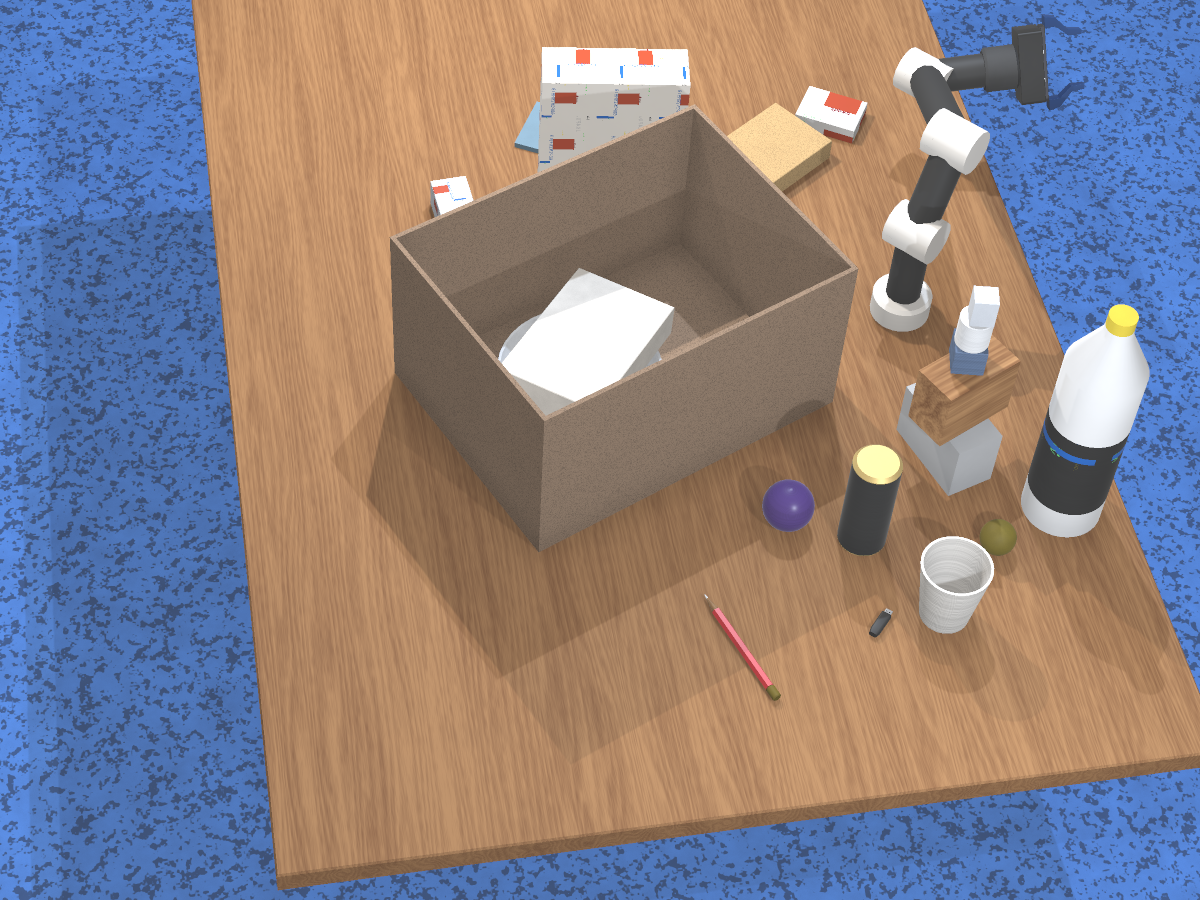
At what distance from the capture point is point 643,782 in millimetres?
2271

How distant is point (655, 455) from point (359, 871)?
0.55 metres

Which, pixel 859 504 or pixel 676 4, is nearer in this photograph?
pixel 859 504

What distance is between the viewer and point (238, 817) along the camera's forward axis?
3071mm

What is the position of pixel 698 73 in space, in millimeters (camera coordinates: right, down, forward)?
(127, -485, 2938)

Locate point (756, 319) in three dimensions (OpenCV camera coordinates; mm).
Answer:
(163, -136, 2377)

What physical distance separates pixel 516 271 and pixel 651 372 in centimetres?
32.4

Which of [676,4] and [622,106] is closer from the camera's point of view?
[622,106]

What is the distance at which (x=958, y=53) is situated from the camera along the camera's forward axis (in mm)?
4121

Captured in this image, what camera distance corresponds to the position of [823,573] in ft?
8.02

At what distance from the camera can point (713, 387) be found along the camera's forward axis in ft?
7.94

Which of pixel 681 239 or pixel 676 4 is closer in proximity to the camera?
pixel 681 239

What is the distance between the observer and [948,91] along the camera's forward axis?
2649 millimetres

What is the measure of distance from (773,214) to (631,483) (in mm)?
342

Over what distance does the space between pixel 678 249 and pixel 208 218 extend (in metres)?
1.28

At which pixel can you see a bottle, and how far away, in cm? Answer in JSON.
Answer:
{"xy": [1086, 427], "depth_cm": 234.9}

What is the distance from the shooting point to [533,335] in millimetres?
2517

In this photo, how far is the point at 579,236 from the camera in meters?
2.61
